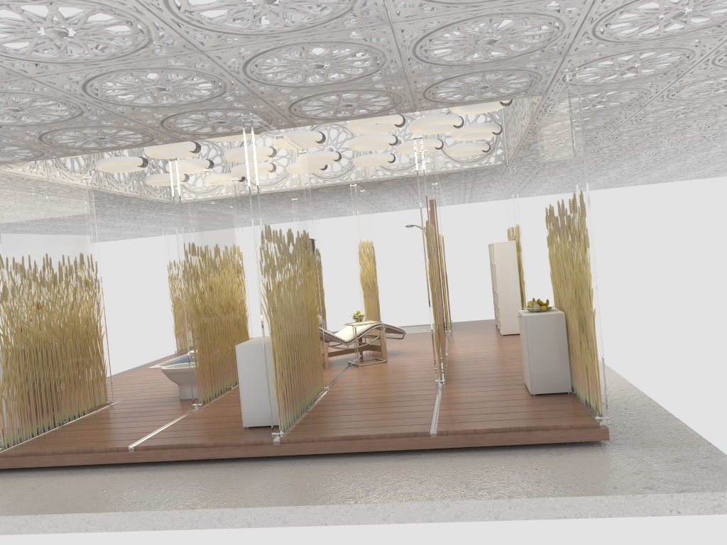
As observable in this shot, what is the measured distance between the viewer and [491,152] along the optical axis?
1094cm

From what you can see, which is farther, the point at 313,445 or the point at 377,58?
the point at 313,445

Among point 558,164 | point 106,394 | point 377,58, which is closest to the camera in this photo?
point 377,58

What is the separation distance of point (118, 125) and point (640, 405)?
17.6 ft

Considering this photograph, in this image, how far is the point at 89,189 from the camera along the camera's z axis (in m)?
7.08

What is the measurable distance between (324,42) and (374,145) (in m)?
5.24

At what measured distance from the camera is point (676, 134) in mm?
9216

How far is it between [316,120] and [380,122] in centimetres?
150

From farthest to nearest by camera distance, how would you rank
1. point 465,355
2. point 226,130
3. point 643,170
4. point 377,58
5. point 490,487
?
point 643,170 > point 465,355 > point 226,130 > point 377,58 > point 490,487

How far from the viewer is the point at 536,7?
3852 millimetres

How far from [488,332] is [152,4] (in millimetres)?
8212

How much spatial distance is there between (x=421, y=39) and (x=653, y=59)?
7.48 feet

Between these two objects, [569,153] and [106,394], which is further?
[106,394]

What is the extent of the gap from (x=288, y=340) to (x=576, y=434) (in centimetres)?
244

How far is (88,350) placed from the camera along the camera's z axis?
6.77 meters

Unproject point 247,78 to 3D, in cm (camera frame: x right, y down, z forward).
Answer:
(-87, -145, 472)

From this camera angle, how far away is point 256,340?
18.5 ft

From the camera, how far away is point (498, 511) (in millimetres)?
3807

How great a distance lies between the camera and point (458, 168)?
11033 mm

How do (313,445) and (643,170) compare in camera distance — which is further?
(643,170)

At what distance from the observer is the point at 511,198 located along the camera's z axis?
999 centimetres

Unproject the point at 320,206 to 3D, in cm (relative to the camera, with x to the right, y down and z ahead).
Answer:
(-102, -157, 1492)

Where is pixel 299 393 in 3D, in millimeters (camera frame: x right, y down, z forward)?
(-572, 1089, 5665)
